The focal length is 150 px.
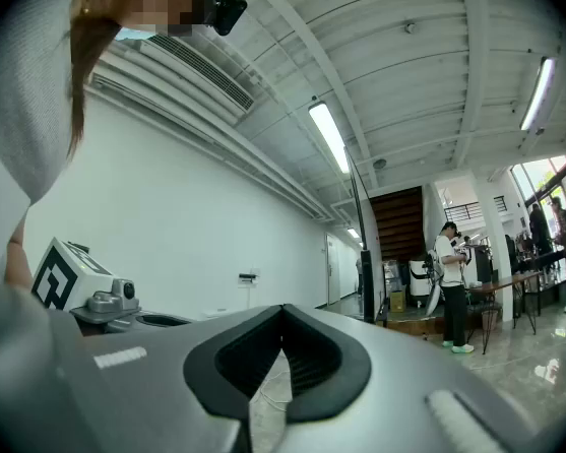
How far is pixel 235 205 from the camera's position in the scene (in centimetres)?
192.5

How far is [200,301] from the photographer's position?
1.298 m

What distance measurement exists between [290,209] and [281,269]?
1167mm

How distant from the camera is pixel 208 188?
1.667 m

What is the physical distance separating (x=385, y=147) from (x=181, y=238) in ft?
9.237

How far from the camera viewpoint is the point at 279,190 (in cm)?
254.7

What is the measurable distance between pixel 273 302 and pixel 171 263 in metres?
1.434

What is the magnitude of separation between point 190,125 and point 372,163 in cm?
240.4

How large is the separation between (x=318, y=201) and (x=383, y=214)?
65.09 inches

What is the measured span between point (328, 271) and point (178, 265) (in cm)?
327.9

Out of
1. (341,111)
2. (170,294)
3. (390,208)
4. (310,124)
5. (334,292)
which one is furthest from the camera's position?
(334,292)

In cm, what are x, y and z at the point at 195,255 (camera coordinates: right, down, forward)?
(-86.5, 28.1, 138.5)

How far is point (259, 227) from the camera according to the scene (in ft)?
7.142

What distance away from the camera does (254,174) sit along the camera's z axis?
2.220 metres

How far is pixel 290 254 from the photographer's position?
258.2 cm

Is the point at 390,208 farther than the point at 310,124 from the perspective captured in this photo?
Yes

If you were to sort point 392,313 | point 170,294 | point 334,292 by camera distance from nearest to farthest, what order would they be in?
point 170,294, point 392,313, point 334,292

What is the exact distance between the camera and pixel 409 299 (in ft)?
8.021

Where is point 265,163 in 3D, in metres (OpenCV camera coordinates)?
(-0.241, -0.885, 2.048)

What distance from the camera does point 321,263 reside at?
3449 mm

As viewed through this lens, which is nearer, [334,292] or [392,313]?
[392,313]

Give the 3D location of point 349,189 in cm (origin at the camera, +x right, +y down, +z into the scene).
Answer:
(134.0, -76.3, 293.8)

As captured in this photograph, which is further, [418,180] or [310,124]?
[418,180]
